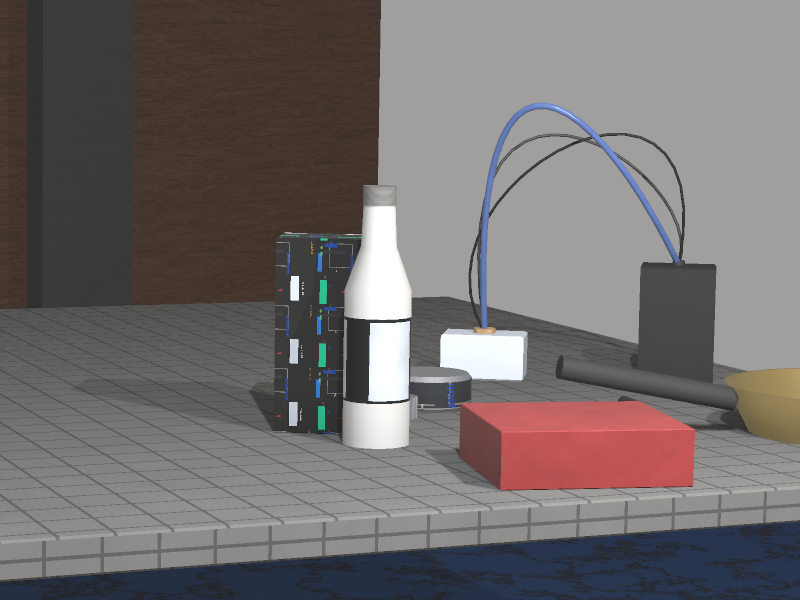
range to the bottle located at [377, 332]:
2.1 m.
the can located at [440, 388] depth value:
2.3 m.
viewer distance to the box located at [576, 445]:
1.9 m.
depth reading for point [420, 333]:
2.9 m.
less depth (point [216, 314] vs point [214, 257]):
Point [216, 314].
